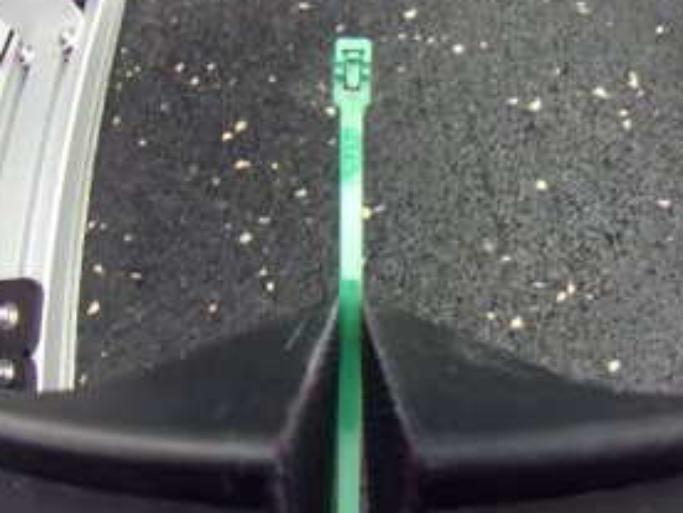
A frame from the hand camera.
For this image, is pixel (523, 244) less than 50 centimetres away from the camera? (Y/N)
Y
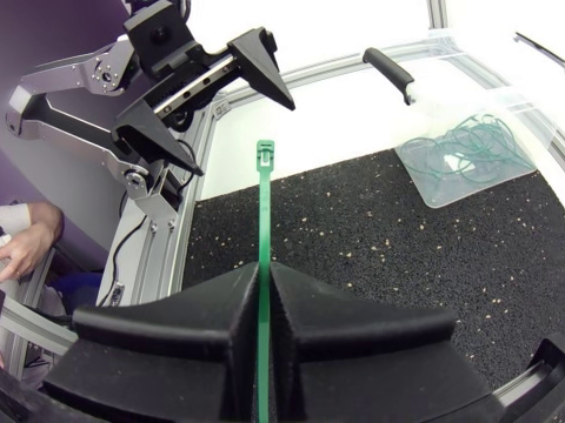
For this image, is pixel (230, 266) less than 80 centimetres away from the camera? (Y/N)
Y
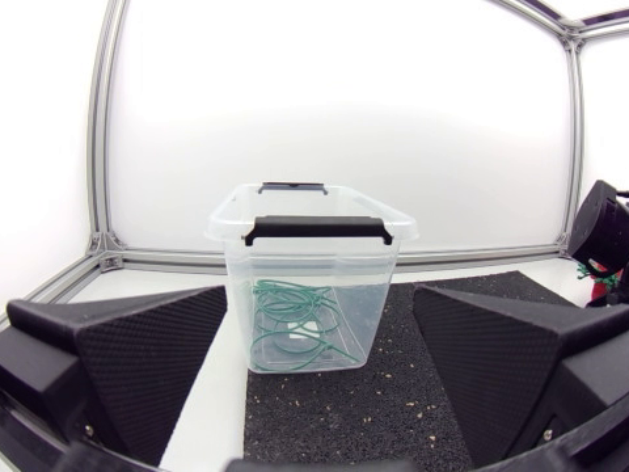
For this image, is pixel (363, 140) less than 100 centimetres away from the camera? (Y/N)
Y
